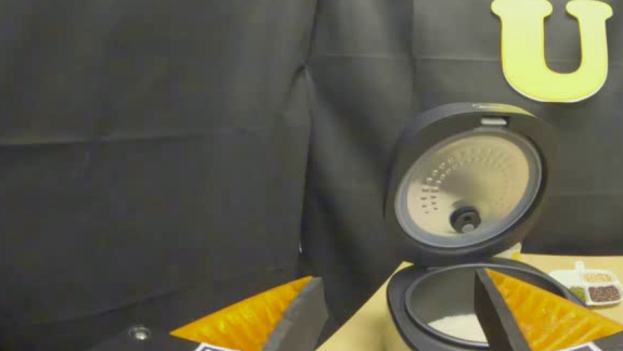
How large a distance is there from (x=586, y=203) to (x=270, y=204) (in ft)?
2.819

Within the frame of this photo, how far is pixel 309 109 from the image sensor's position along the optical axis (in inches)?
40.13

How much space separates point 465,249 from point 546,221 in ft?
1.720

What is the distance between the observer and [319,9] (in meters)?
0.949

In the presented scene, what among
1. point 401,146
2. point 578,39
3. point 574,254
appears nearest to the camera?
point 401,146

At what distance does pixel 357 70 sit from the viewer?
3.015 ft

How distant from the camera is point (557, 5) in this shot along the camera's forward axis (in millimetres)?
645

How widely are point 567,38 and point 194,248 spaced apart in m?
1.113

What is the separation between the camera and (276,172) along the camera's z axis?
3.074 ft

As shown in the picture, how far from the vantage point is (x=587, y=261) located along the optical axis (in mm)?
622

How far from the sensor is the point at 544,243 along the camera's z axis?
2.621 feet

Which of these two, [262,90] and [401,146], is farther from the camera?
[262,90]

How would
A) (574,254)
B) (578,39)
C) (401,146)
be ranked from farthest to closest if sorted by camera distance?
(574,254)
(578,39)
(401,146)

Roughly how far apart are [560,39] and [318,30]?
71.2 centimetres

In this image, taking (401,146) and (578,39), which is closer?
(401,146)

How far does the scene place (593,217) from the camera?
719 millimetres

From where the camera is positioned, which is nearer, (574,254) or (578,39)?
(578,39)

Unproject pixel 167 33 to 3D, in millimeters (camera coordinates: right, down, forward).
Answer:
(-330, -314, 642)

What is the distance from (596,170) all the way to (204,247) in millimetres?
1017

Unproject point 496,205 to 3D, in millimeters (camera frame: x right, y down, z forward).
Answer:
(257, 58, 443)

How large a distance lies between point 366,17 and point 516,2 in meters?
0.436

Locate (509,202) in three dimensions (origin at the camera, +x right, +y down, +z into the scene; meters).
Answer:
(0.275, 0.054, 0.435)

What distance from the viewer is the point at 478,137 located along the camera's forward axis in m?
0.383
